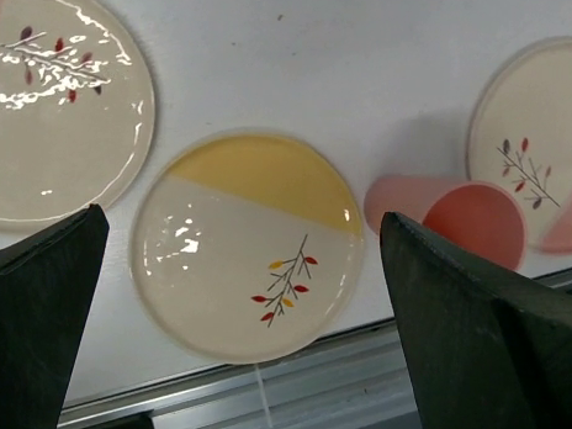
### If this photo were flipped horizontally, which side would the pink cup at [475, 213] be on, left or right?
left

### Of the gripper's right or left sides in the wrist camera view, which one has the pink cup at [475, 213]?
right

